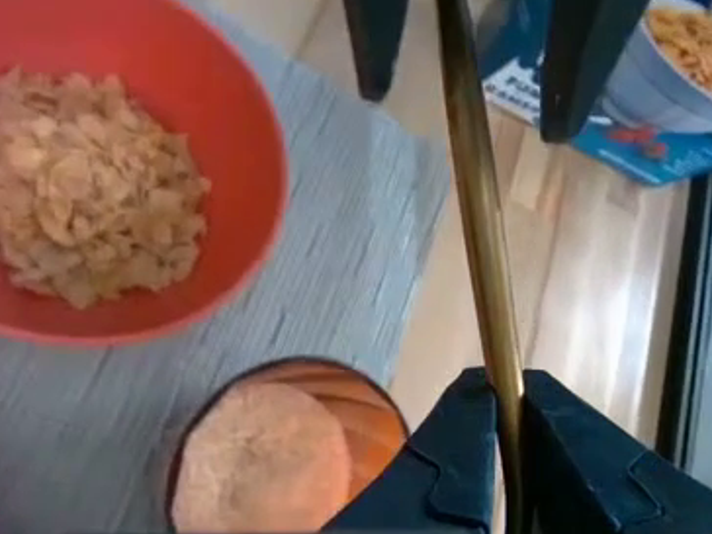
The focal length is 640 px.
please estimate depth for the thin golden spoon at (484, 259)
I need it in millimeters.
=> Maybe 101 mm.
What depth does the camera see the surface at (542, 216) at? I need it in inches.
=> 17.4 in from the camera.
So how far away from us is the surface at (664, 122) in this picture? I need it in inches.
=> I'd estimate 15.2 in.
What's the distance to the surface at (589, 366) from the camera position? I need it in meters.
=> 0.431 m or so.
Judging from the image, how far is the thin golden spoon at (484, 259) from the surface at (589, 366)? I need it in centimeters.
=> Best guess: 36.7 cm.
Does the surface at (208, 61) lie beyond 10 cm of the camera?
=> Yes.
